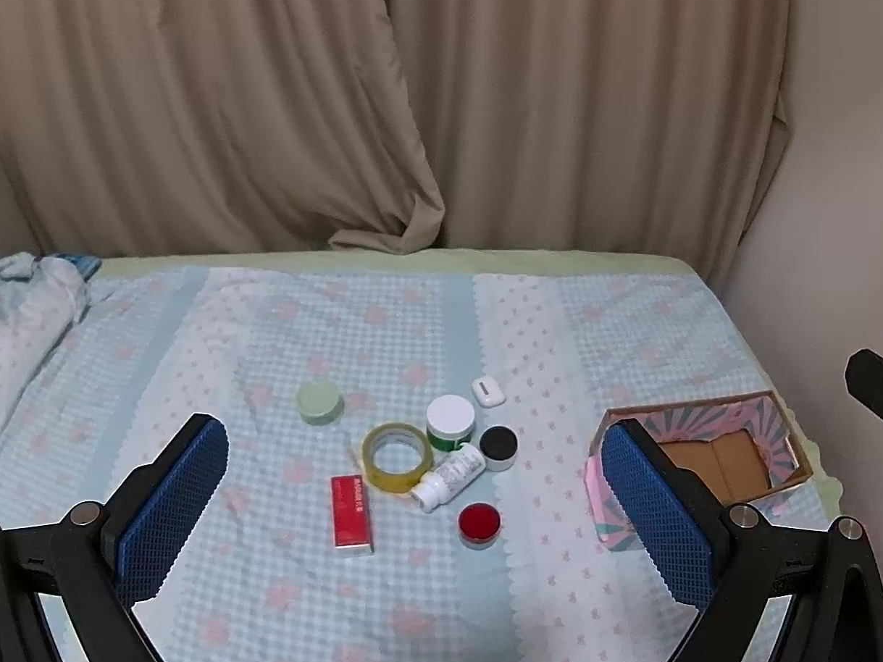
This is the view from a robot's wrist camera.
If the pale green jar at <321, 403> is pushed straight away from the red-lidded jar at <480, 524>, which way does the pale green jar at <321, 403> slide in the image, right or left? Return JSON.
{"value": "left"}

Scanning the photo bottom row first and moving up, which gets encountered earlier, the pale green jar at <321, 403> or the red-lidded jar at <480, 524>? Return JSON.
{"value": "the red-lidded jar"}

